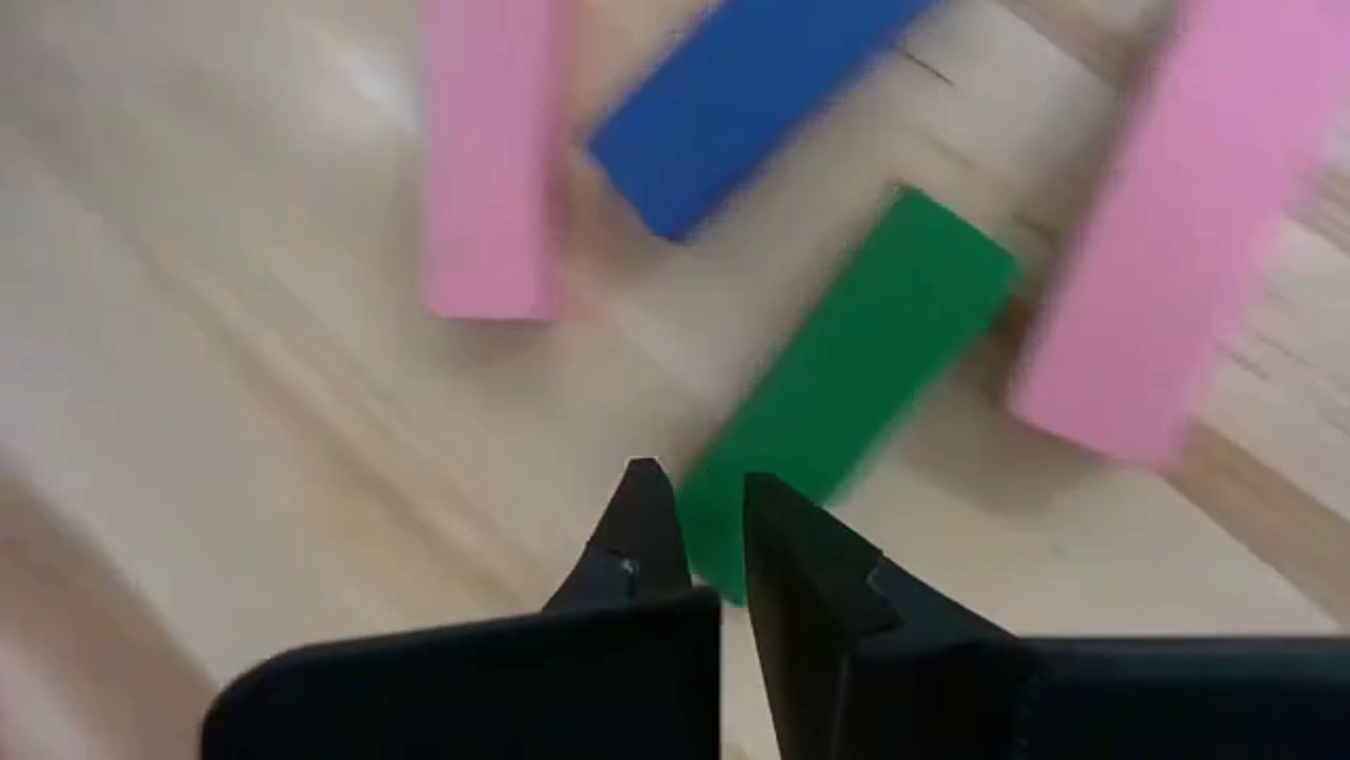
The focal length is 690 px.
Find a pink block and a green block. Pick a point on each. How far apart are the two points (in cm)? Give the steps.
Pink block: pixel (1239, 106), depth ≈ 9.8 cm
Green block: pixel (912, 302), depth ≈ 11.1 cm
Offset in the image plane ≈ 5.1 cm
Depth offset = 11.1 - 9.8 = 1.3 cm
Total distance = √(offset in the image plane² + depth offset²) = √(5.1² + 1.3²) = 5.3 cm
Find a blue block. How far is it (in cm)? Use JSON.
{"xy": [770, 53], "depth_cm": 11.5}
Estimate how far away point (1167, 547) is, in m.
0.115
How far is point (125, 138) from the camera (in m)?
0.169
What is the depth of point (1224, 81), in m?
0.099
